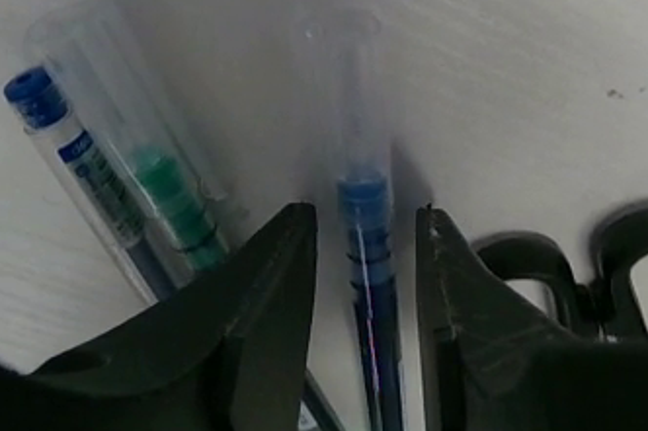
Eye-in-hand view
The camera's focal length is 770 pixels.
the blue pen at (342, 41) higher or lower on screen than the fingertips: Higher.
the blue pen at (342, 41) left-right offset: Left 0.1 inches.
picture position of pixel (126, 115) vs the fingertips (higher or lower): Higher.
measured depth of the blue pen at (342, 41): 5.1 inches.
